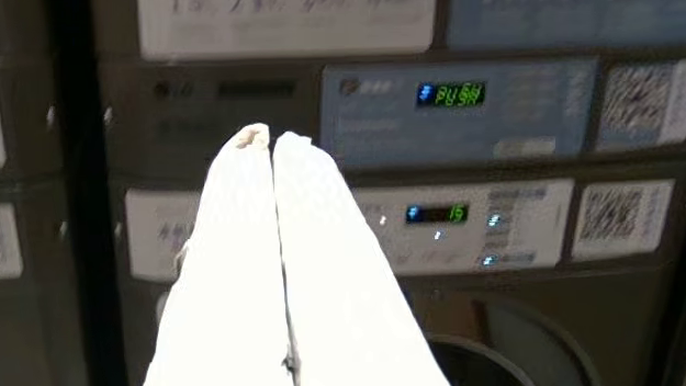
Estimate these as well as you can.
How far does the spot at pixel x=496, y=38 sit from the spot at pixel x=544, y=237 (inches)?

approx 9.5 inches

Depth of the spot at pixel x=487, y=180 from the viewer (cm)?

Roughly 80.9 centimeters from the viewpoint.

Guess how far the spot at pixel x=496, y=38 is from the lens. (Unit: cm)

Around 74.6 centimeters.

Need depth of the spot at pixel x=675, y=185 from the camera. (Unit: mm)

Estimated at 876 millimeters.

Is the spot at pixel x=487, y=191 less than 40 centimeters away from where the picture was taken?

nope

